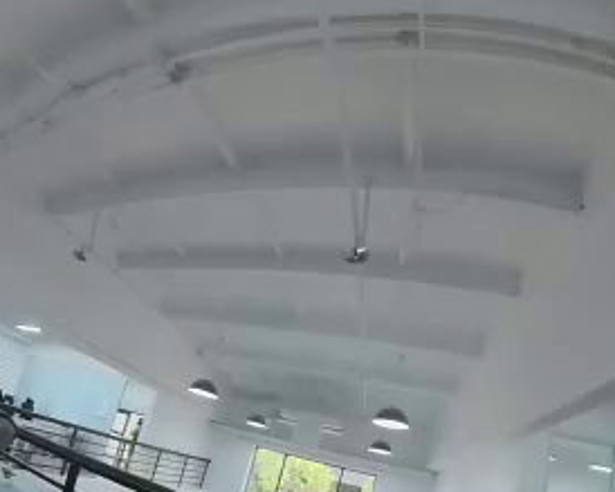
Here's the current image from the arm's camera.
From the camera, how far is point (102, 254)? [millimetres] Somewhere near 4876 millimetres.
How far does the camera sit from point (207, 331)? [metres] Roughly 5.936 metres.
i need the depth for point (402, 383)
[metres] 5.619 metres, roughly.
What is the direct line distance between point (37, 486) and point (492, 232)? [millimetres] I get 4090 millimetres.
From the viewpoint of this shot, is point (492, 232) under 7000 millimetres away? Yep.
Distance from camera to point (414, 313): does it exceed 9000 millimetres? Nope.
